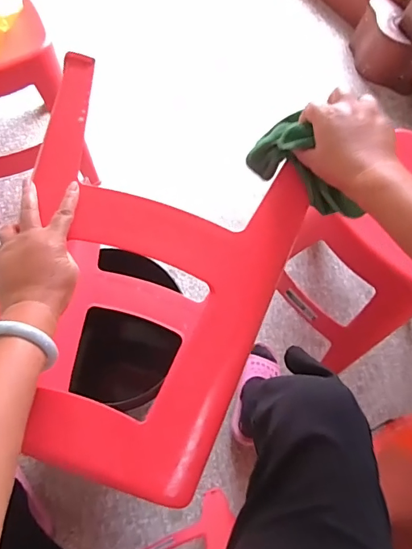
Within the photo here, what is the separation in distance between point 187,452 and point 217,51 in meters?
1.758

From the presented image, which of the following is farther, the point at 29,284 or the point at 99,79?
the point at 99,79

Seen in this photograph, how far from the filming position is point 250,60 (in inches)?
71.04

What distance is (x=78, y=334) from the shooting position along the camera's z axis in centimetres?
76.9

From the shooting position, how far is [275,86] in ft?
5.699

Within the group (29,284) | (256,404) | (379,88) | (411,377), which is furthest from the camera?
(379,88)

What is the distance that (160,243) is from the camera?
502 mm

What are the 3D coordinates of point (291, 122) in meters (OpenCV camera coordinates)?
(0.100, -0.182, 0.538)

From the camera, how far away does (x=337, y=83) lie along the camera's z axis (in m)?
1.635

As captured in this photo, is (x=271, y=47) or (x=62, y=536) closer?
(x=62, y=536)

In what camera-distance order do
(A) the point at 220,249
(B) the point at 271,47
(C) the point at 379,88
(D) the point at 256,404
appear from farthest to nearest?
(B) the point at 271,47 > (C) the point at 379,88 > (D) the point at 256,404 > (A) the point at 220,249

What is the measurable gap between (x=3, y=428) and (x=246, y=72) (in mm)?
1769

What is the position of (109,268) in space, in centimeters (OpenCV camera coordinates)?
(-18.1, -1.1, 81.6)

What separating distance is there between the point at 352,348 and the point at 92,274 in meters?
0.556

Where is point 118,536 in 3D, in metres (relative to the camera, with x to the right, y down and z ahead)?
(-0.191, 0.559, 0.965)

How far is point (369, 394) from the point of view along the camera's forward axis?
1173mm

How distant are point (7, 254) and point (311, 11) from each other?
1.731m

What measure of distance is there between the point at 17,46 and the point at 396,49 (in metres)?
1.217

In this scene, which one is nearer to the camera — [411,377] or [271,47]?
[411,377]

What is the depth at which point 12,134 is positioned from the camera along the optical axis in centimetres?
128.8

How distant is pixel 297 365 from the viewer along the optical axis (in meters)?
0.829

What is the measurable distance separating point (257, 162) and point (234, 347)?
0.788 feet

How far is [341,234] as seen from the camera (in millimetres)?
831
